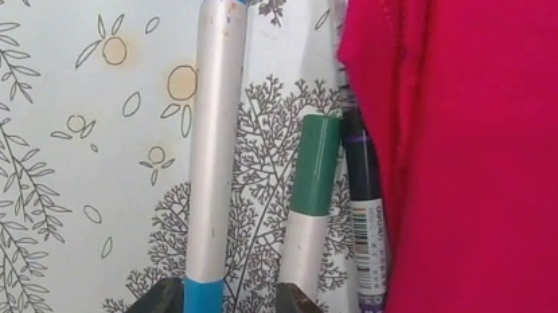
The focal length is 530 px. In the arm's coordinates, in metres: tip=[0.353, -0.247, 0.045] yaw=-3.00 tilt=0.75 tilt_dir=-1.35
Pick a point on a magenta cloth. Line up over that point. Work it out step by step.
Magenta cloth: at (516, 87)
Where the gripper would land: (235, 270)
Gap right in the picture: about 0.080 m
Gap up in the picture: about 0.056 m
Picture right, in the arm's axes = (cos(yaw), sin(yaw)) = (cos(-3.00), sin(-3.00)) = (-0.990, -0.141)
Picture up, in the arm's axes = (-sin(yaw), cos(yaw)) = (0.141, -0.990)
Move = gap right * picture right + gap up * picture up = 0.080 * (-0.990, -0.141) + 0.056 * (0.141, -0.990) = (-0.071, -0.067) m
New position = tip + move = (0.353, -0.247) + (-0.071, -0.067) = (0.282, -0.314) m
Distance to move = sqrt((-0.071)^2 + (-0.067)^2) = 0.098 m
Already lined up (within 0.02 m)? 0.098 >= 0.02, so no
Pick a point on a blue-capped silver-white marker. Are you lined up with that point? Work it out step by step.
Blue-capped silver-white marker: at (221, 49)
Where the gripper would land: (235, 270)
Gap right in the picture: about -0.003 m
Gap up in the picture: about 0.070 m
Picture right, in the arm's axes = (cos(yaw), sin(yaw)) = (cos(-3.00), sin(-3.00)) = (-0.990, -0.141)
Picture up, in the arm's axes = (-sin(yaw), cos(yaw)) = (0.141, -0.990)
Move = gap right * picture right + gap up * picture up = -0.003 * (-0.990, -0.141) + 0.070 * (0.141, -0.990) = (0.013, -0.069) m
New position = tip + move = (0.353, -0.247) + (0.013, -0.069) = (0.366, -0.316) m
Distance to move = sqrt(0.013^2 + (-0.069)^2) = 0.070 m
Lined up (within 0.02 m)? 0.070 >= 0.02, so no
